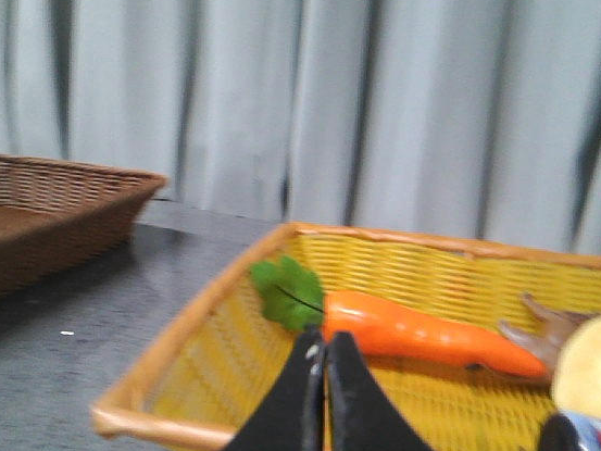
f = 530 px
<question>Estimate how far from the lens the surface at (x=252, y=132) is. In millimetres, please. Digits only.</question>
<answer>656</answer>
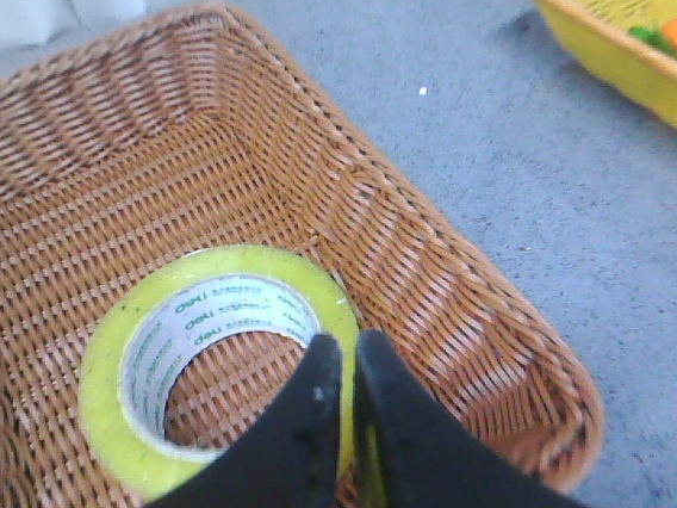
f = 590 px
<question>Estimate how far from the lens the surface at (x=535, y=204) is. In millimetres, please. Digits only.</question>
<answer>344</answer>
